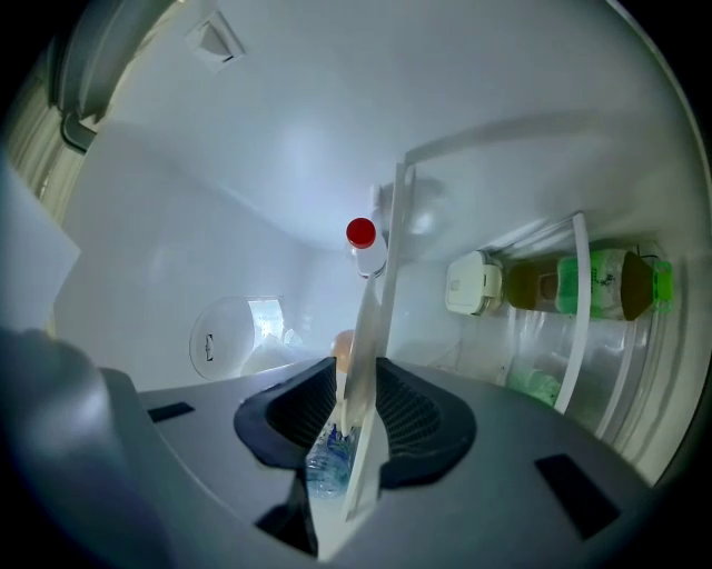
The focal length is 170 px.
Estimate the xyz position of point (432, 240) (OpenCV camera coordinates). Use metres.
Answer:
(0.128, -0.069, 0.265)

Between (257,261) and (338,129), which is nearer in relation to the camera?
(338,129)

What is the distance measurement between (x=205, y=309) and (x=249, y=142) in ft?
0.621

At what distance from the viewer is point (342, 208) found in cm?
20.6

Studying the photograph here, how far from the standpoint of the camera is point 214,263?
174 mm

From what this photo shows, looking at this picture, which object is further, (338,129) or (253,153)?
(253,153)

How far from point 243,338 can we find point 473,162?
33.3 cm

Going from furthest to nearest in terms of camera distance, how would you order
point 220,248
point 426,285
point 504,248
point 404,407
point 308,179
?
point 426,285
point 504,248
point 220,248
point 308,179
point 404,407

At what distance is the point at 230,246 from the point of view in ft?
0.643

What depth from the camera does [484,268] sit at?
0.212m

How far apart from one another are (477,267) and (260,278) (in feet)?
1.165

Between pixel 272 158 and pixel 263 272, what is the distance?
0.201m

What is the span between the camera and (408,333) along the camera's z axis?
37.0cm

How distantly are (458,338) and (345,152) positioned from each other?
41.3cm

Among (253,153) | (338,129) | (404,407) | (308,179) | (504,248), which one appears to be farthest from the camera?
(504,248)

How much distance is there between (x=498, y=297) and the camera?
0.210 meters

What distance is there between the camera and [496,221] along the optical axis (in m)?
0.164

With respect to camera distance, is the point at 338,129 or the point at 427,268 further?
the point at 427,268

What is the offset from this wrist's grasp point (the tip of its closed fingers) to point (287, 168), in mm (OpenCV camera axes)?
(-57, -159, 26)

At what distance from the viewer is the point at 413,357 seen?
1.185 feet

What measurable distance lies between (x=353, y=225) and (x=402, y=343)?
305 mm

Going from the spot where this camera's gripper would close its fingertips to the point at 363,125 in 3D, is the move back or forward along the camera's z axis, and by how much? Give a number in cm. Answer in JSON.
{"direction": "back", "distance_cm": 2.2}

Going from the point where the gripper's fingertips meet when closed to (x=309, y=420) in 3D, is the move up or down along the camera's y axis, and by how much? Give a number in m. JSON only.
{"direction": "down", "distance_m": 0.021}

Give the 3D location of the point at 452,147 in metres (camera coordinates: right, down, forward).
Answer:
(0.066, -0.092, 0.088)

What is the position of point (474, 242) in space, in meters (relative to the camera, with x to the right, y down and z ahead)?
(0.191, -0.063, 0.236)

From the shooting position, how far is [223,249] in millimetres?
185

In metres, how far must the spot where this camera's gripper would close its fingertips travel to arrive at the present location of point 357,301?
0.290
